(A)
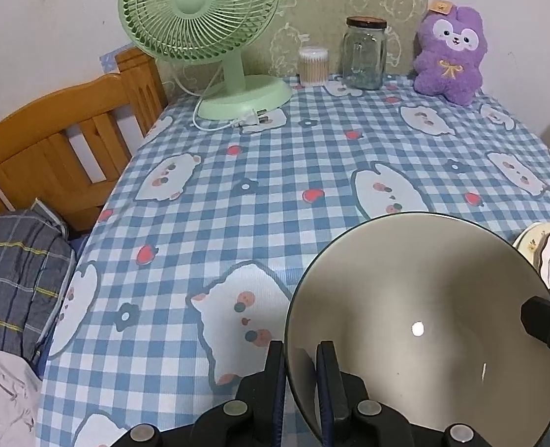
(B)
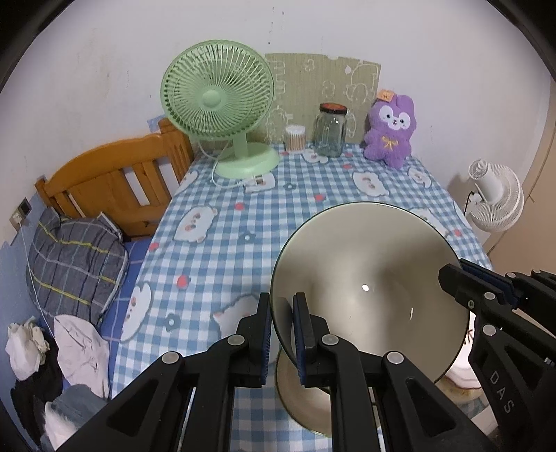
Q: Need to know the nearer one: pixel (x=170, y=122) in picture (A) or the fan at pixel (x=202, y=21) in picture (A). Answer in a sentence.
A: The nearer one is the fan at pixel (x=202, y=21) in picture (A).
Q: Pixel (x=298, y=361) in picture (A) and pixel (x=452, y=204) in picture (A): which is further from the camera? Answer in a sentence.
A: The more distant is pixel (x=452, y=204) in picture (A).
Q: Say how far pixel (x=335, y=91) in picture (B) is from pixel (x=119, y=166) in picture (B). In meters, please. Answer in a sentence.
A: It comes to 0.733 m.
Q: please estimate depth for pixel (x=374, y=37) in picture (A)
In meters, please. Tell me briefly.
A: Estimated at 0.438 m.
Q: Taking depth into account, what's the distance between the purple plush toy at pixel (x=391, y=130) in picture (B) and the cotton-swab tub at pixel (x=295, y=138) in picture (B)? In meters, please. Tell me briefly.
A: Approximately 0.256 m.
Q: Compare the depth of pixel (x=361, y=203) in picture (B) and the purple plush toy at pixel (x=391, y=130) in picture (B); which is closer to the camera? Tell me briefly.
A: Should be pixel (x=361, y=203) in picture (B).
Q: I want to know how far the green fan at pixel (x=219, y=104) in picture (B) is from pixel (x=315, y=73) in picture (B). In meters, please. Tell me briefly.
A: 0.309 m
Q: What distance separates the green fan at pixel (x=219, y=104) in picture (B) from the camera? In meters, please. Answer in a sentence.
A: The camera is 0.303 m from the green fan at pixel (x=219, y=104) in picture (B).
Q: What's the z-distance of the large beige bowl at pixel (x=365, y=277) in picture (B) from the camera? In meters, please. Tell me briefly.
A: Roughly 0.154 m.
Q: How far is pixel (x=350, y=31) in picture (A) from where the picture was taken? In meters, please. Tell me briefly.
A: Approximately 0.448 m.
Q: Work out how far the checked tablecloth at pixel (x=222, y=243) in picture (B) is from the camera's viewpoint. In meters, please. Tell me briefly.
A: Somewhere near 0.355 m.
